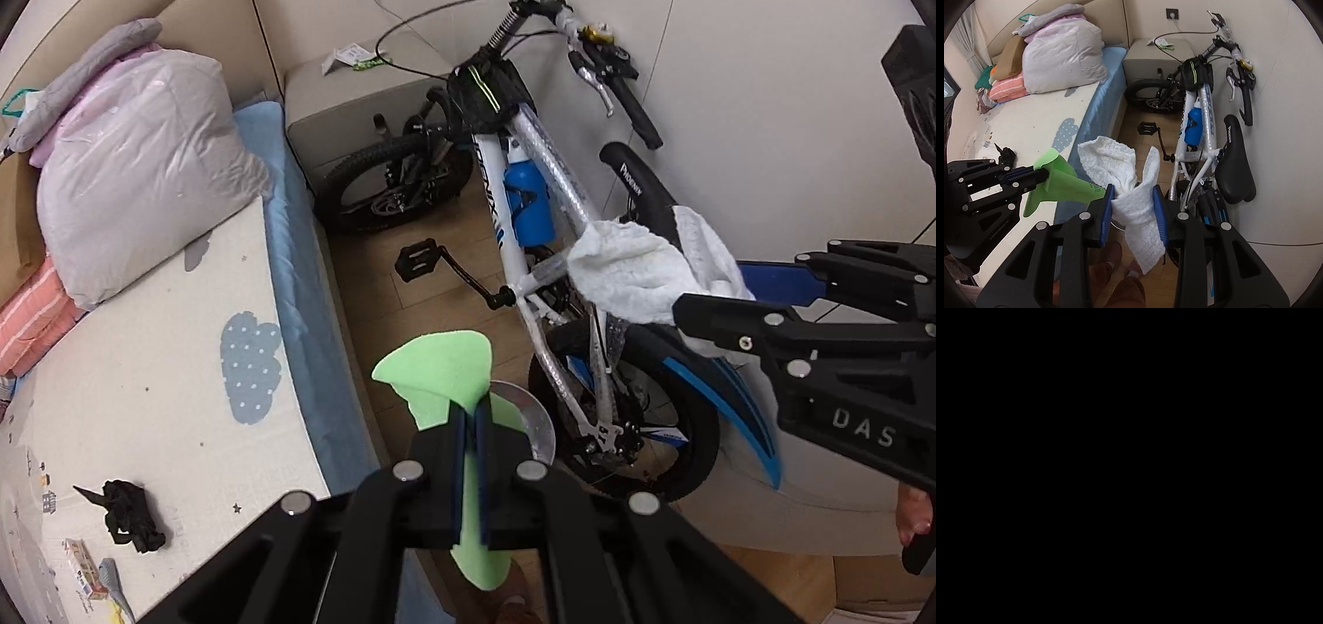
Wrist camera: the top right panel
<question>Check whether the distance from the camera to the bike @ <1200, 133> is below 20 cm.</question>
<answer>no</answer>
<question>Looking at this photo, what's the depth of the surface at <1143, 81>?</question>
<answer>70.9 cm</answer>
<question>Calculate the distance from the bike @ <1200, 133> to the surface at <1143, 81>.</question>
<answer>41.3 cm</answer>
<question>How far back from the lens is the surface at <1118, 189>?</question>
<answer>11.8 cm</answer>
<question>How much distance separates the camera from the surface at <1119, 239>?</question>
<answer>74.3 cm</answer>
<question>Based on this photo, what's the distance between the surface at <1211, 215> and the surface at <1119, 239>?</question>
<answer>59.3 cm</answer>
<question>Would the surface at <1072, 118> be farther from the viewpoint than the surface at <1211, 215>?</question>
<answer>yes</answer>
<question>Is the surface at <1221, 101> or is the surface at <1170, 219> the farther one from the camera?</question>
<answer>the surface at <1221, 101></answer>
